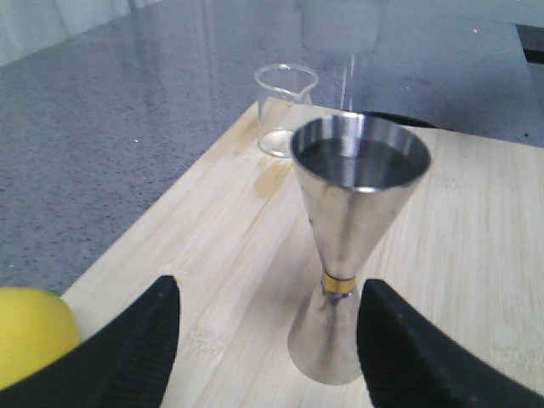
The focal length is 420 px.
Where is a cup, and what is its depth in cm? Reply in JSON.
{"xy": [276, 89], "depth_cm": 31.2}
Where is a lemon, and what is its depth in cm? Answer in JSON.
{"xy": [38, 329], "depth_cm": 16.1}
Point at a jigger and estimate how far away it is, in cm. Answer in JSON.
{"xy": [361, 165], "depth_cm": 15.9}
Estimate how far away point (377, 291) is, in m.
0.106
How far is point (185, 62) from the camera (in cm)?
56.5
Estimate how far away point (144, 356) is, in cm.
8.5
